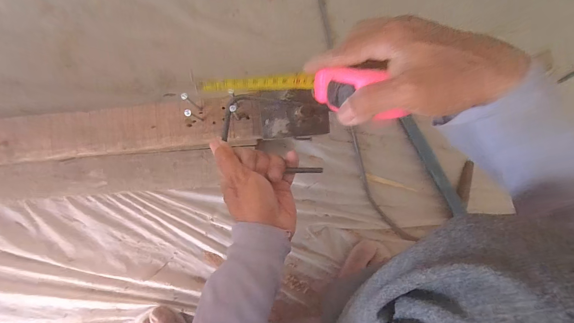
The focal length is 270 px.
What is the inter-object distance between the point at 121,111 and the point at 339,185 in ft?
1.14

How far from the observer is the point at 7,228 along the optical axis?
0.43 metres

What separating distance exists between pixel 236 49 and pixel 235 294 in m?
0.37

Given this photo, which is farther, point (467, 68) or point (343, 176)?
point (343, 176)

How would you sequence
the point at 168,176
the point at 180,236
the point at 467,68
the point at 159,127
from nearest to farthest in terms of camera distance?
the point at 467,68, the point at 159,127, the point at 168,176, the point at 180,236

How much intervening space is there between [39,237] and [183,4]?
44.8 cm

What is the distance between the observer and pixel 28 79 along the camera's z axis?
41.2cm

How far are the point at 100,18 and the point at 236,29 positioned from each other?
0.709 ft

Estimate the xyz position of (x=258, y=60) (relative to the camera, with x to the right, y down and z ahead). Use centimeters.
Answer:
(-4.9, -17.1, 45.1)

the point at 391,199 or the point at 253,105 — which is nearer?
the point at 253,105

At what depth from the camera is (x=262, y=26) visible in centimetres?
44.7

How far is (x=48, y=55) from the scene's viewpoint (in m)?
0.42

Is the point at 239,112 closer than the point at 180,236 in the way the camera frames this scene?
Yes

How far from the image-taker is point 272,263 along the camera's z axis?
0.828 feet

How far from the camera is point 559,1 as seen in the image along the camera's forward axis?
0.45m

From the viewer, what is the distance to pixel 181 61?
43.7cm

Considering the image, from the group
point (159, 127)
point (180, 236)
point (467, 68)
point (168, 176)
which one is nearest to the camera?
point (467, 68)

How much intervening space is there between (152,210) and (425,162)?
0.47 meters

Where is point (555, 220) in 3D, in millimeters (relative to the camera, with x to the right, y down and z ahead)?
(204, 45, 203)

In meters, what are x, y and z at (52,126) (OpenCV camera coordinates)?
(-0.309, -0.046, 0.352)

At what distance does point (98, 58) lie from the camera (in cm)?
42.8

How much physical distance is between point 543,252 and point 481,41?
171 mm

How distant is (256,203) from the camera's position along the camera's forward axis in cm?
25.9
